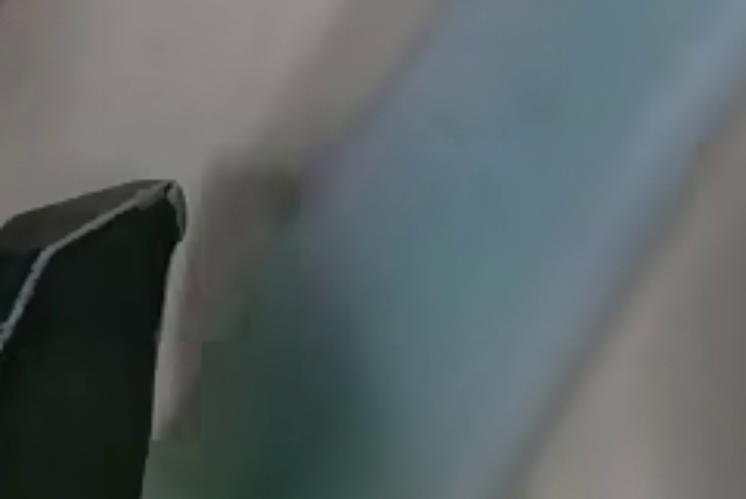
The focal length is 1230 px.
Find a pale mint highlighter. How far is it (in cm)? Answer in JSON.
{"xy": [453, 261], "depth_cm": 9.2}
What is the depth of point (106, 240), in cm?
8.1
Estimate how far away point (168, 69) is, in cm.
11.1
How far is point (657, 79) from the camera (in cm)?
9.3
